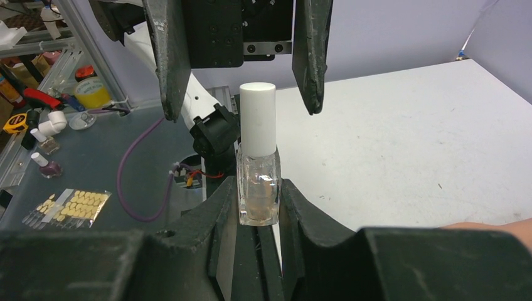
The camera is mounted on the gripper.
A grasp on the white cap near (257, 92) requires a jaw opening of about 0.6 inches.
From one end to the other, the white cap near (257, 92) is roughly 1.2 inches.
Looking at the white cap near (257, 92) and the polish bottle near (47, 143), the one further back is the polish bottle.
